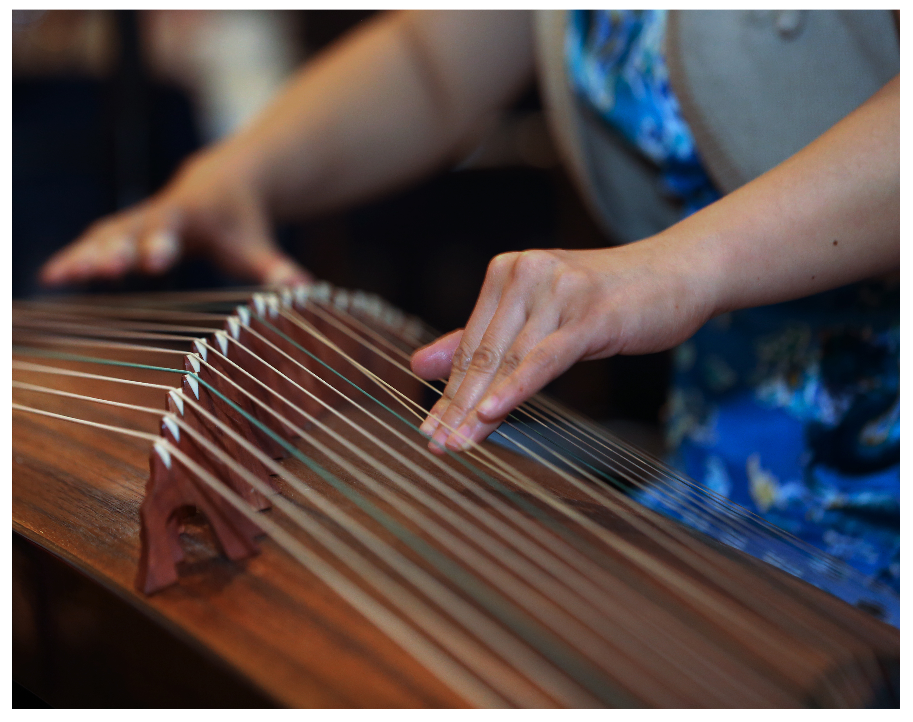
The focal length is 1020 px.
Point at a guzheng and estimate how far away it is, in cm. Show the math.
Pixel: (409, 526)
Edges: (13, 398), (895, 679)
Size in pixels = √((895 - 13)² + (679 - 398)²) = 926 px
True size ≈ 42.1 cm
Depth = focal length × true size / size in pixels = 1020 × 42.1 / 926 = 46.4 cm
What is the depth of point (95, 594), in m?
0.439
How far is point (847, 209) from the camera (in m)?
0.501
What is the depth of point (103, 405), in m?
0.641
